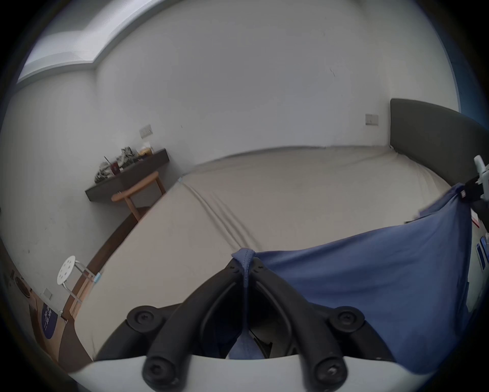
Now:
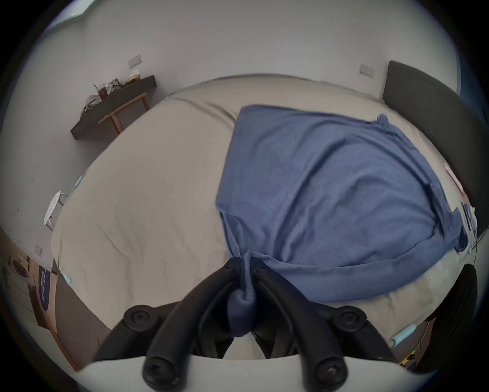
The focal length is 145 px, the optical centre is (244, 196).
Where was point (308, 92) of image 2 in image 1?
[326, 178]
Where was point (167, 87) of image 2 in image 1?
[180, 163]
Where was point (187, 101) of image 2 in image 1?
[202, 200]
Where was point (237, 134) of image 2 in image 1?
hidden
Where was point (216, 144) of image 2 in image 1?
hidden
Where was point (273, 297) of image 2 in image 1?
on the gripper
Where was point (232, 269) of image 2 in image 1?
on the gripper
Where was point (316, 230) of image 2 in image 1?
out of view
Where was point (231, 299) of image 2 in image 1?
on the gripper
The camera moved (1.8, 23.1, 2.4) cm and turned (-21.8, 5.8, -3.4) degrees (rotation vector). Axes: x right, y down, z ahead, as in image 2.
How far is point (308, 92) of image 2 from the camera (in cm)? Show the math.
In image 1: (326, 178)
Lens distortion: too large to triangulate
Depth ≈ 56.5 cm
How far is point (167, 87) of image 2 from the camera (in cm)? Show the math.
In image 1: (180, 163)
Lens distortion: too large to triangulate
Depth ≈ 101.7 cm
